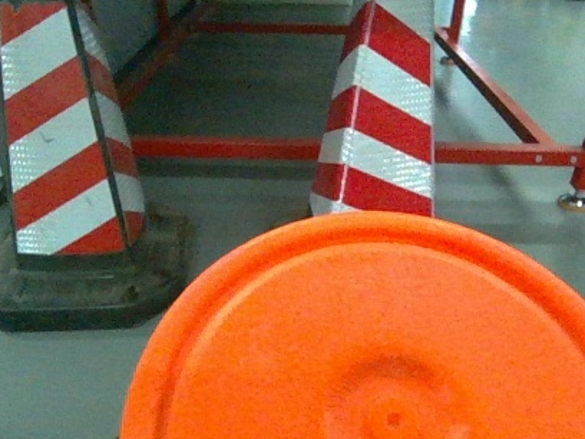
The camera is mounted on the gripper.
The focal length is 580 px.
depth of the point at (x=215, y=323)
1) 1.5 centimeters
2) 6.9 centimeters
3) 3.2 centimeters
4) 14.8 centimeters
2) 6.9 centimeters
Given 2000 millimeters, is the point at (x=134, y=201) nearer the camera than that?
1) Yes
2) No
1) Yes
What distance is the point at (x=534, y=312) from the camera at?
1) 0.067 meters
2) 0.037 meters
1) 0.067 meters
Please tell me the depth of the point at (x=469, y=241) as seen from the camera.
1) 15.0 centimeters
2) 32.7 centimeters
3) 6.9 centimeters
3) 6.9 centimeters
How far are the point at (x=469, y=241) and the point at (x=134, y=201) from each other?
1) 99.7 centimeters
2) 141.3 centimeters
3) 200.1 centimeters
1) 99.7 centimeters
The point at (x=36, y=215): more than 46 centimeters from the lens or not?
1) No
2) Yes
2) Yes
